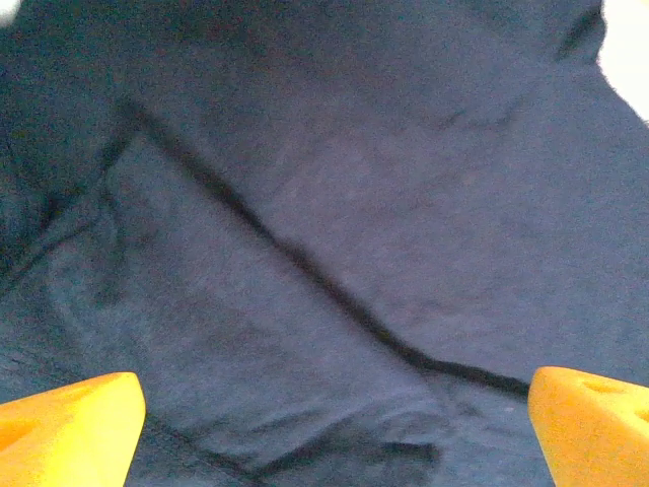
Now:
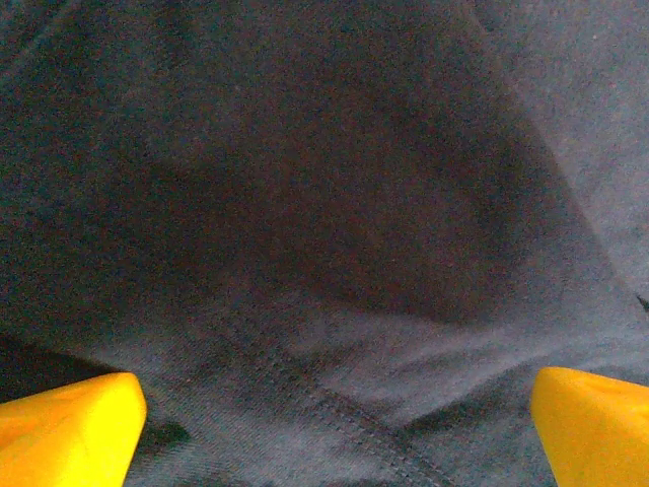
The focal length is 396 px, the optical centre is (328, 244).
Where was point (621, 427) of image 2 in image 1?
on the gripper
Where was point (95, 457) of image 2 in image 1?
on the gripper
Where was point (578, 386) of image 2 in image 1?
on the gripper
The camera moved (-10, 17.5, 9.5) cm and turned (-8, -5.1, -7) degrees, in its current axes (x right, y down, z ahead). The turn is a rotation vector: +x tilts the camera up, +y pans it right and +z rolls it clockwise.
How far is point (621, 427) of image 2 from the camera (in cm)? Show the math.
Match in image 1: it moves with the camera, so can't triangulate
Depth ≈ 6.6 cm
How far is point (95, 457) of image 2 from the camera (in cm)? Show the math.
Match in image 1: it moves with the camera, so can't triangulate
Depth ≈ 7.7 cm
